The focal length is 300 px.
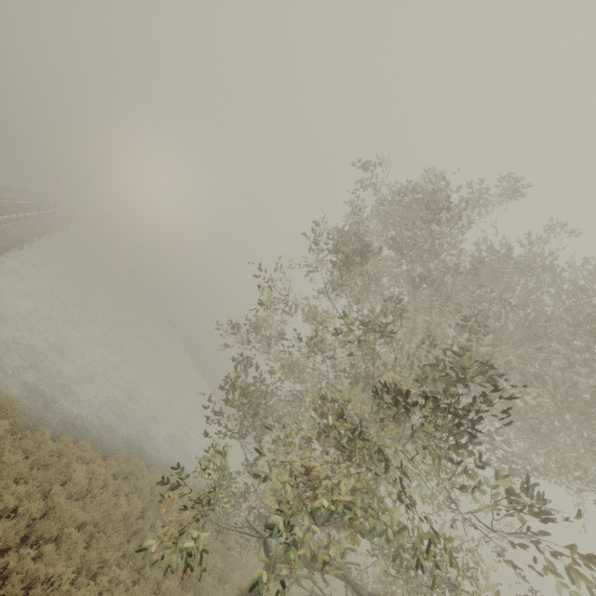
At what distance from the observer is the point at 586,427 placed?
291 inches

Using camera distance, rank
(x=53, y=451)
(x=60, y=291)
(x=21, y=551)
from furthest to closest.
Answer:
(x=60, y=291), (x=53, y=451), (x=21, y=551)

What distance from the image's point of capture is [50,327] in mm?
19031

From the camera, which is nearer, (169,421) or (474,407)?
(474,407)

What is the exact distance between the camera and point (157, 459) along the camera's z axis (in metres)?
16.1

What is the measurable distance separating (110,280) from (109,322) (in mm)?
20967

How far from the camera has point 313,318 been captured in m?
8.94

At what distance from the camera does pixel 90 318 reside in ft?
88.5

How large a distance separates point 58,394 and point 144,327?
96.1ft

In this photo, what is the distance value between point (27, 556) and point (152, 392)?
17626 mm

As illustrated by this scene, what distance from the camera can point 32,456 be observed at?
934 cm

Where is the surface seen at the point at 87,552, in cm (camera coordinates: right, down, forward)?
(-572, 690, 808)

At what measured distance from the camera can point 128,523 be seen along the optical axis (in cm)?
1032

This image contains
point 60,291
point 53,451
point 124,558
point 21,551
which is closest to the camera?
point 21,551

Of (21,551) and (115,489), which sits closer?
(21,551)

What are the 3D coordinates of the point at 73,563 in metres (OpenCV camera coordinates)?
(-5.91, 6.99, 7.83)

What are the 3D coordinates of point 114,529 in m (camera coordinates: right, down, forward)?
(-6.09, 7.66, 9.87)

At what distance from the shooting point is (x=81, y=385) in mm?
16125

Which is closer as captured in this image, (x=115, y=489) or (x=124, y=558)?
(x=124, y=558)

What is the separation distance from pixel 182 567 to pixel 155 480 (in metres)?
4.15

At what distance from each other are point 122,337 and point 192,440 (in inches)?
537

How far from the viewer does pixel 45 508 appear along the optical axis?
27.8ft
